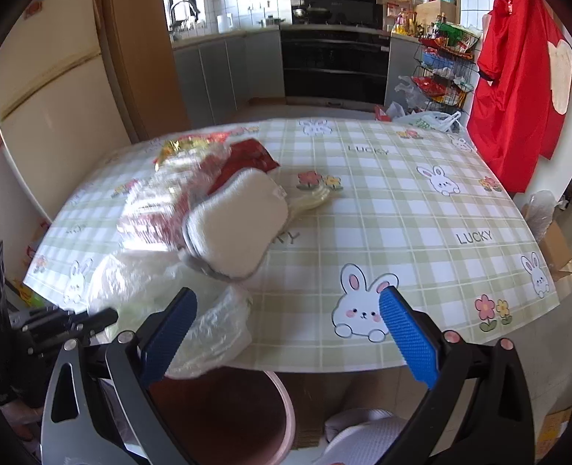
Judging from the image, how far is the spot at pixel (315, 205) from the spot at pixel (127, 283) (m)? Around 0.265 m.
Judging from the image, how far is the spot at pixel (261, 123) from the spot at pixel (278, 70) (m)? Around 1.559 m.
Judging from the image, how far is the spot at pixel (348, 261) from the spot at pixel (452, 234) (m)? Around 0.186 m.
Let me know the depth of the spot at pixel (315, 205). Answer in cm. Around 33.3 cm.
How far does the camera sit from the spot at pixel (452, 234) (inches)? Around 11.4 in.
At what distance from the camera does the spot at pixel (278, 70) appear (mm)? Around 1641 mm.
